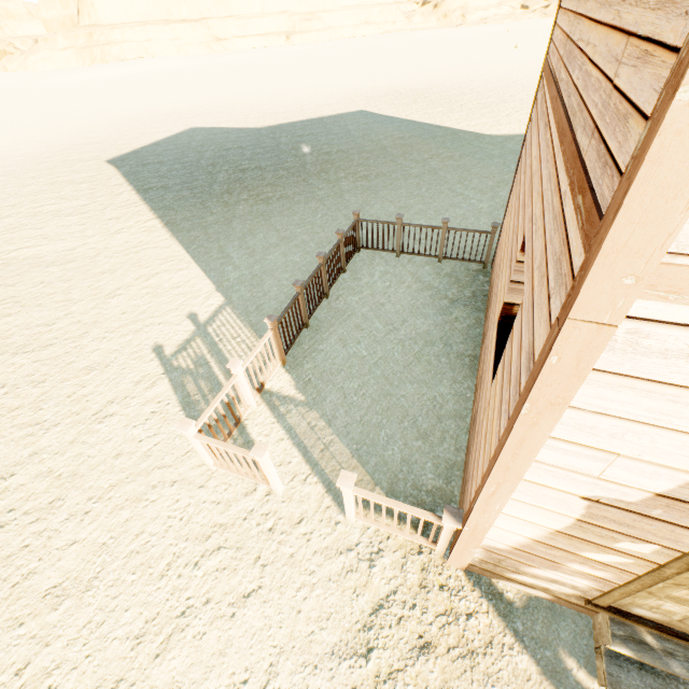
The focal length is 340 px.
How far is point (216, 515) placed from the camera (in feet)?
13.9

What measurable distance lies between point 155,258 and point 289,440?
6955 mm

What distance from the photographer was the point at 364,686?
3.08 metres

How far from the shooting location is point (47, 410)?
5613 mm

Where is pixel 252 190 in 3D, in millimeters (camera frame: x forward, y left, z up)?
(12352, 3300, 5539)

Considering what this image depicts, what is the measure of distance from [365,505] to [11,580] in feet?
13.4

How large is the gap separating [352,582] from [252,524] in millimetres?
1334

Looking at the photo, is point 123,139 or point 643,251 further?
point 123,139

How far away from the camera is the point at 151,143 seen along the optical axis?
60.6 feet

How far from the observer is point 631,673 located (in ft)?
9.50

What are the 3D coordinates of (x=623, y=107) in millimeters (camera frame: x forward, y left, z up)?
(1327, -1076, 914)

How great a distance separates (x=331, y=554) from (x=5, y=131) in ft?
115

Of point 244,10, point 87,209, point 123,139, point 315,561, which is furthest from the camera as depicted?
point 244,10

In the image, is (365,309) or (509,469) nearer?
(509,469)

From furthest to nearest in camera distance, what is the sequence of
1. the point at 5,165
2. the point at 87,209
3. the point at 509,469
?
1. the point at 5,165
2. the point at 87,209
3. the point at 509,469

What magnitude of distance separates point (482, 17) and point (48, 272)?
107m

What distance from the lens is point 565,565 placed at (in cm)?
280

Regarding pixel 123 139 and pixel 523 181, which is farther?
pixel 123 139

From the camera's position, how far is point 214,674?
10.5ft

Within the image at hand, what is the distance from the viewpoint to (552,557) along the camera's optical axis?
2775mm

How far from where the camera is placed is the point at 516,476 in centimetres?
217

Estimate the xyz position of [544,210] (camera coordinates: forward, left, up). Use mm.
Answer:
(2592, -1502, 1008)

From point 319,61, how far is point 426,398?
180 ft
